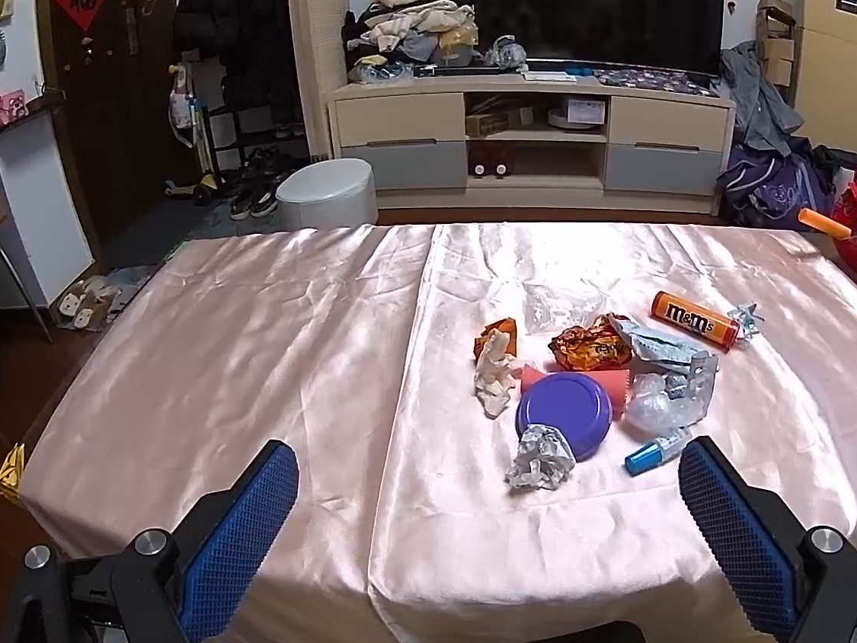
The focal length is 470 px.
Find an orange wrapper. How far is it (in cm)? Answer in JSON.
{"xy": [589, 347], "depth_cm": 39.8}
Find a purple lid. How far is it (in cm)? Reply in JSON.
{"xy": [564, 409], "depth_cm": 35.6}
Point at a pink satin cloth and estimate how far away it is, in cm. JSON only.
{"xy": [261, 353], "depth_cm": 45.2}
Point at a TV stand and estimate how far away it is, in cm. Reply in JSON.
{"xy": [529, 141], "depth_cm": 172.6}
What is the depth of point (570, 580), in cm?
26.5
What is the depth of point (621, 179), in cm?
165.7
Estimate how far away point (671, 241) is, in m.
0.651
